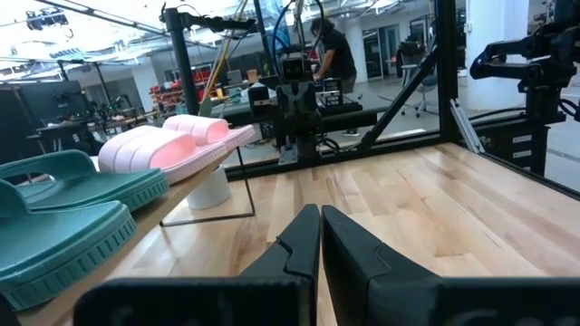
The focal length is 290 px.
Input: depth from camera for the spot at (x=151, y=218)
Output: 28.8 cm
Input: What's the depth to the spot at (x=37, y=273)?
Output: 17.0 cm
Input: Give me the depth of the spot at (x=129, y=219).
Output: 21.4 cm
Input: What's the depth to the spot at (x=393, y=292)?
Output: 4.7 cm
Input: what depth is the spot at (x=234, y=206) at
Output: 74.2 cm
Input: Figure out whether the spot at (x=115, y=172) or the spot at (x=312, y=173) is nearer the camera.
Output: the spot at (x=115, y=172)
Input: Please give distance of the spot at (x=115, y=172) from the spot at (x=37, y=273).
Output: 20.9 cm
